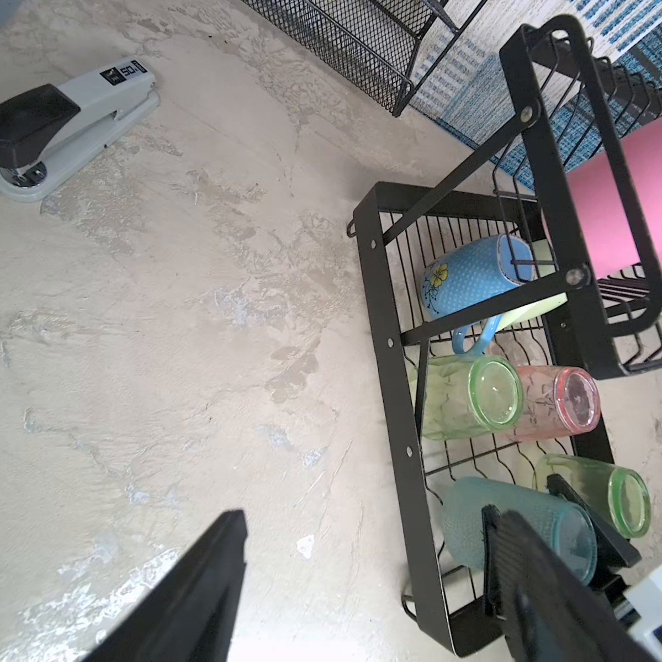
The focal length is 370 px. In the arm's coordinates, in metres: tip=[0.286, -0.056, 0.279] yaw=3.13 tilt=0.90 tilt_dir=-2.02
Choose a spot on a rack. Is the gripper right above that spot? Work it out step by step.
Rack: at (392, 365)
Going straight down, the gripper lands at: (226, 478)
Offset right in the picture ≈ 0.136 m
Offset up in the picture ≈ 0.096 m
Picture right, in the arm's axes = (cos(yaw), sin(yaw)) = (cos(3.13), sin(3.13)) = (-1.000, 0.012)
Picture up, in the arm's axes = (-sin(yaw), cos(yaw)) = (-0.012, -1.000)
Move = offset right × picture right + offset up × picture up = 0.136 × (-1.000, 0.012) + 0.096 × (-0.012, -1.000) = (-0.137, -0.094) m
Goal = tip + move = (0.286, -0.056) + (-0.137, -0.094) = (0.149, -0.150) m
Length of the move = √((-0.137)² + (-0.094)²) = 0.166 m
Lined up (within 0.02 m)? 0.166 ≥ 0.02, so no
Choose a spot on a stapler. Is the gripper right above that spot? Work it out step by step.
Stapler: at (62, 135)
Going straight down, the gripper lands at: (226, 478)
Offset right in the picture ≈ -0.153 m
Offset up in the picture ≈ 0.236 m
Picture right, in the arm's axes = (cos(yaw), sin(yaw)) = (cos(3.13), sin(3.13)) = (-1.000, 0.012)
Picture up, in the arm's axes = (-sin(yaw), cos(yaw)) = (-0.012, -1.000)
Move = offset right × picture right + offset up × picture up = -0.153 × (-1.000, 0.012) + 0.236 × (-0.012, -1.000) = (0.150, -0.238) m
Goal = tip + move = (0.286, -0.056) + (0.150, -0.238) = (0.436, -0.294) m
Length of the move = √(0.150² + (-0.238)²) = 0.281 m
Lined up (within 0.02 m)? 0.281 ≥ 0.02, so no
